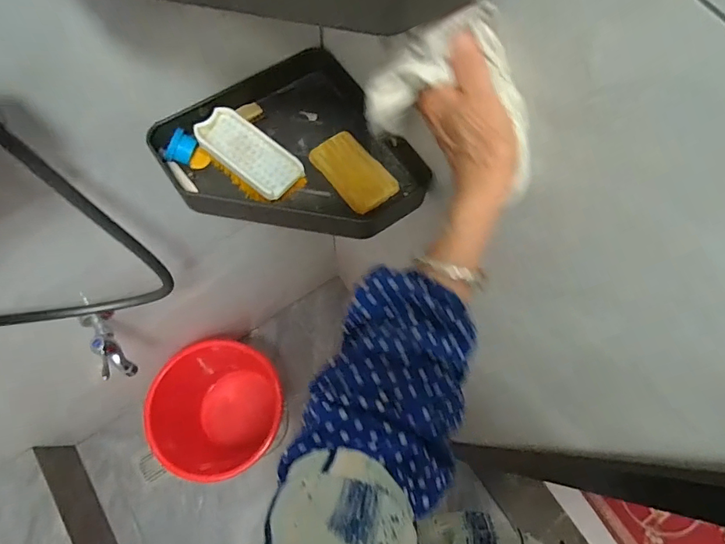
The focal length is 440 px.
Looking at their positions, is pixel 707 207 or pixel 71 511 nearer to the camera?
pixel 707 207

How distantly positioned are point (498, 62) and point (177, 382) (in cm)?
104.4

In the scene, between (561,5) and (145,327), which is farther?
(145,327)

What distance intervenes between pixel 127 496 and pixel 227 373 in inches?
15.88

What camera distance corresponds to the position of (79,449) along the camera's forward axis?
118.4cm

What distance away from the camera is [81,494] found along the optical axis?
1116mm

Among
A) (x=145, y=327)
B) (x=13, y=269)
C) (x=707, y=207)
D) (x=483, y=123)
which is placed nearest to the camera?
(x=707, y=207)

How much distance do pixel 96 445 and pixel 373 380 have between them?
3.939 feet

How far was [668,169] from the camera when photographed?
25.7 cm

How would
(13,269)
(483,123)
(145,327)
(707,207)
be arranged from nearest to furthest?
(707,207)
(483,123)
(13,269)
(145,327)

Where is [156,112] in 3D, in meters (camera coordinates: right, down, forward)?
(-0.238, -0.185, 0.511)

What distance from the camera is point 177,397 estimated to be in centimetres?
108.8

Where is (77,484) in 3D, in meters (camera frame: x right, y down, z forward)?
(-0.724, 0.540, 1.120)

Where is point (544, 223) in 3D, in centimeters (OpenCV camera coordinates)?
(15.5, -4.1, 37.6)

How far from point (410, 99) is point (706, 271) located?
0.745 ft

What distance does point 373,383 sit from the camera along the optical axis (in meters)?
0.300

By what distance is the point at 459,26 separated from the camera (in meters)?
0.301

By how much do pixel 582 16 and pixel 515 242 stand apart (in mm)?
212

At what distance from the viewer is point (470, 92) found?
1.016 feet

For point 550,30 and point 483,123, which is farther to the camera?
point 483,123

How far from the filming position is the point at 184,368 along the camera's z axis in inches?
44.59

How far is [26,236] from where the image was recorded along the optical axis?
1.753ft

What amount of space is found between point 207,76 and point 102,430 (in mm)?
1063
